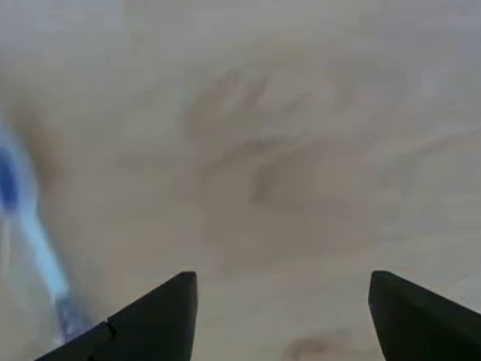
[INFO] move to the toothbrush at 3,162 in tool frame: left 3.7 inches, up 1.0 inches, forward 1.5 inches
